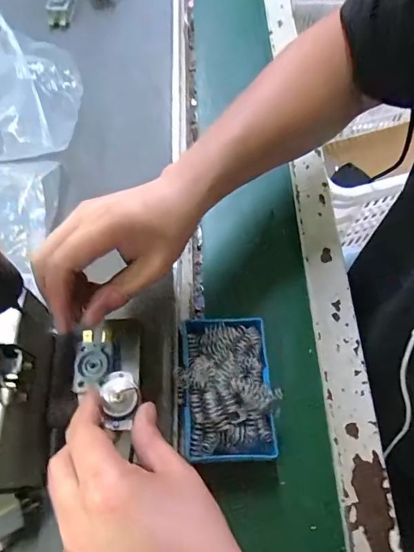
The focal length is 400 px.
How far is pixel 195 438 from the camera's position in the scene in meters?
0.299

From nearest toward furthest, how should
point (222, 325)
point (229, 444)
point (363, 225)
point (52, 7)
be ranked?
1. point (229, 444)
2. point (222, 325)
3. point (52, 7)
4. point (363, 225)

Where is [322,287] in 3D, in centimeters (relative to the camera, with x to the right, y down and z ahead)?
(10.9, 1.3, 38.8)

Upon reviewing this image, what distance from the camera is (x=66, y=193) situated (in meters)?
0.399

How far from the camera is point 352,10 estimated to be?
0.335 metres

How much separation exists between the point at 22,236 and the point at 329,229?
0.302 m

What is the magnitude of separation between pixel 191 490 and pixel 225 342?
149mm

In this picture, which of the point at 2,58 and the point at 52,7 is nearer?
the point at 2,58

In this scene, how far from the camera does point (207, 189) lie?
0.302 metres

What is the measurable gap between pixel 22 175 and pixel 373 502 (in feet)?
1.377

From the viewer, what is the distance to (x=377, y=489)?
0.309 m

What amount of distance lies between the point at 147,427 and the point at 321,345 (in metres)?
0.190

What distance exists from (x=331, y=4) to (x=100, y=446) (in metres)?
1.584

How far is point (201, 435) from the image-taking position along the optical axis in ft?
0.978

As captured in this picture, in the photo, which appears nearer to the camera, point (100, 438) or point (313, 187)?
point (100, 438)

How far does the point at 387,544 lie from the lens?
0.291 meters

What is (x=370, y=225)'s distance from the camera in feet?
2.398

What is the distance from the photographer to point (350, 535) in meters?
0.294

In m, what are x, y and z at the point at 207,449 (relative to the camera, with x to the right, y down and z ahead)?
(0.000, 0.132, 0.295)

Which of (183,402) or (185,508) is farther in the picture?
(183,402)

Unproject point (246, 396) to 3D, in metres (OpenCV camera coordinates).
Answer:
(0.030, 0.095, 0.306)

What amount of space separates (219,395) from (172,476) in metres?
0.109

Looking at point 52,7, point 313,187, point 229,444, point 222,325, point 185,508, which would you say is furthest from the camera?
point 52,7
